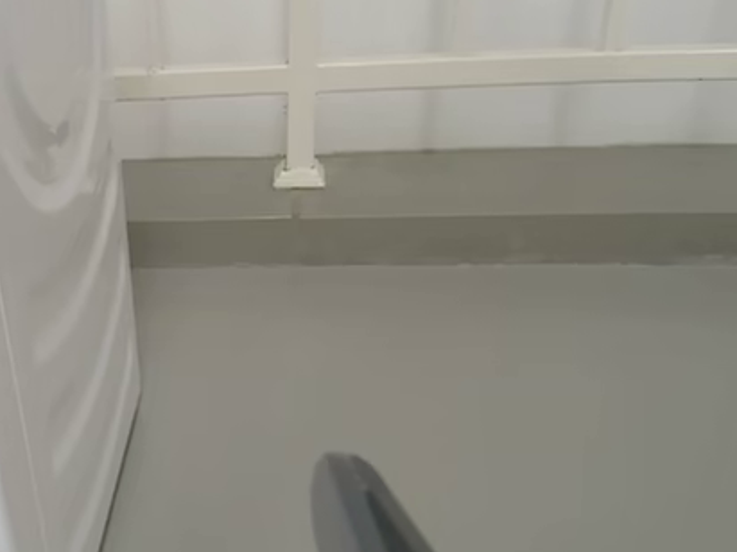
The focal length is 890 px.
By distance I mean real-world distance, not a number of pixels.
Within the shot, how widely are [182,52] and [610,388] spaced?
0.750 m

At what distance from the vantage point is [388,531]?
9.7cm

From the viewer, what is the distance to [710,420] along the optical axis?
0.972 m

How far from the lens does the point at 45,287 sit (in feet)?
1.818

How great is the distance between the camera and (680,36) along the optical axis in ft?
4.363

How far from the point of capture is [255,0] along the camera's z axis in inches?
51.29

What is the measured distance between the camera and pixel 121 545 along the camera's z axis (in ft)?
2.446

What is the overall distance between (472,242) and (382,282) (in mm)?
128

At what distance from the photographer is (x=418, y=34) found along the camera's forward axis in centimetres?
133.9

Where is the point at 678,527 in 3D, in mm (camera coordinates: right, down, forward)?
(256, 216, 825)

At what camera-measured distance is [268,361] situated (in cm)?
104.0

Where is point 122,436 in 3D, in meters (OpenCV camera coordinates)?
(-0.238, 0.155, 0.843)

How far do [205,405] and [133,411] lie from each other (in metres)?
0.080

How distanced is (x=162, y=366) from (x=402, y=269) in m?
0.386

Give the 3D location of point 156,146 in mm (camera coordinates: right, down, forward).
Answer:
(-330, -209, 1398)

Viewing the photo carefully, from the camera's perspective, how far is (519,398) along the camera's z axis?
0.993m
